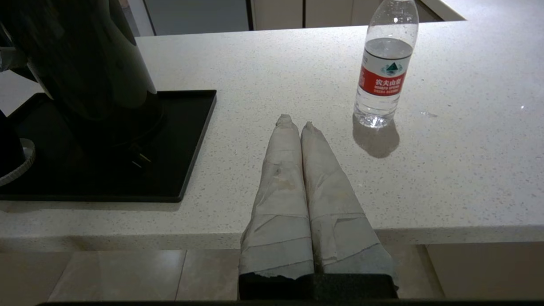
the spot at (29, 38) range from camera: 31.4 cm.
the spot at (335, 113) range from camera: 46.5 cm.
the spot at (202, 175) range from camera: 38.9 cm.
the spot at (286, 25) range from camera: 169.6 cm.
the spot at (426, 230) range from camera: 31.9 cm.
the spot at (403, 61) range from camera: 35.9 cm.
